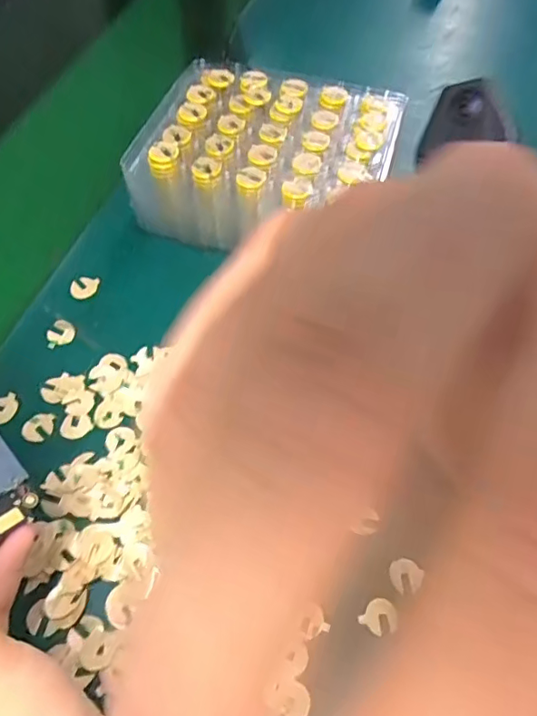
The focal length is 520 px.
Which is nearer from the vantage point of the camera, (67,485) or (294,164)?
(67,485)

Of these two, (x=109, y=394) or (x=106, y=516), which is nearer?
(x=106, y=516)

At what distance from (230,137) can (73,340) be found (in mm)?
177

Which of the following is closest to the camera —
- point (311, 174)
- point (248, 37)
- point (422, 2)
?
point (311, 174)

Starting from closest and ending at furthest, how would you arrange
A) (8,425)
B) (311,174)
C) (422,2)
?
(8,425), (311,174), (422,2)

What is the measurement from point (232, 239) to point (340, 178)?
3.35 inches

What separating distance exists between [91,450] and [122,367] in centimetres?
5.7

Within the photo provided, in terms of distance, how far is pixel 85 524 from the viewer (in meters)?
0.281

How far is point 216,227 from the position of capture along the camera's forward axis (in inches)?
14.45

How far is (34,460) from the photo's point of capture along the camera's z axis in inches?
11.97

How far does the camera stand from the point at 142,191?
1.197ft

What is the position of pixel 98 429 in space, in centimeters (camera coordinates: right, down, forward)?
(-10.3, 4.3, 31.6)

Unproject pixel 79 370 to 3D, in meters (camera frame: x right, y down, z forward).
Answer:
(-0.123, 0.008, 0.340)

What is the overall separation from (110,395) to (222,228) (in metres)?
0.139

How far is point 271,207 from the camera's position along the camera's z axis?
0.344 metres

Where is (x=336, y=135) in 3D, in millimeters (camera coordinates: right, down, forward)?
(49, -158, 369)

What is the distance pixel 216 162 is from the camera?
0.352 meters

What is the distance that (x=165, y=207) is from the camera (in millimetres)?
367

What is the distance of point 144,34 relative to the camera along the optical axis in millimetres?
552

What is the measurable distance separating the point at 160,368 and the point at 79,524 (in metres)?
0.105

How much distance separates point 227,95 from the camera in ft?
1.293

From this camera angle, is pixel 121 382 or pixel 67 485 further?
pixel 121 382

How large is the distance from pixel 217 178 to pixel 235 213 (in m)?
0.025
